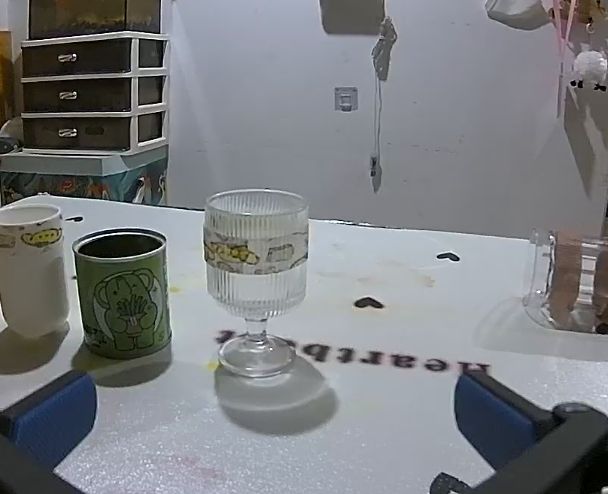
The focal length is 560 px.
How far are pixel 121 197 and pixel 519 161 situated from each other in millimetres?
916

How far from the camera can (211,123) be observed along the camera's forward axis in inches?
53.94

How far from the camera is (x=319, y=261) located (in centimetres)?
60.9

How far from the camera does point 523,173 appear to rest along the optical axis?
1218mm

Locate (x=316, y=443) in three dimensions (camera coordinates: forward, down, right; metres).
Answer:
(0.318, 0.117, 0.008)

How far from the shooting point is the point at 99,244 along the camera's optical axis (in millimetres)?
426

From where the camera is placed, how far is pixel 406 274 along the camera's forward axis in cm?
57.7

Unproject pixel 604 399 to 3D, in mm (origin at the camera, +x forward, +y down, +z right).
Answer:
(351, 110, 217)

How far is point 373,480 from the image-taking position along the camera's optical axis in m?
0.29

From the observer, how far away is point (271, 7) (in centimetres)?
124.5

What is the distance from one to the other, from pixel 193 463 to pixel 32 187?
1098 millimetres

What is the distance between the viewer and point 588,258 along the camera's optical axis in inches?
17.88

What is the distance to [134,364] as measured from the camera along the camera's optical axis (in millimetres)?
395

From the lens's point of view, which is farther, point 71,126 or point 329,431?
point 71,126

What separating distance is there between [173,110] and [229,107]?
6.15 inches

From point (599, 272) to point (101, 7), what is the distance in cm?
117.5

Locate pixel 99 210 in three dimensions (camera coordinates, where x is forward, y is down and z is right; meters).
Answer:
(0.775, -0.052, -0.296)

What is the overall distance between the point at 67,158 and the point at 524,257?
970mm

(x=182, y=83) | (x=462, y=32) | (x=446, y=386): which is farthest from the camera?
(x=182, y=83)

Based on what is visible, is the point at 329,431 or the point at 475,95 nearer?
the point at 329,431

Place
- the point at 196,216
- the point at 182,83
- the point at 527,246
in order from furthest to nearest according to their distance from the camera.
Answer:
the point at 182,83 > the point at 196,216 > the point at 527,246

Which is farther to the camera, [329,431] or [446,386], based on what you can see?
[446,386]

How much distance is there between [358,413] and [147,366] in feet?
0.52
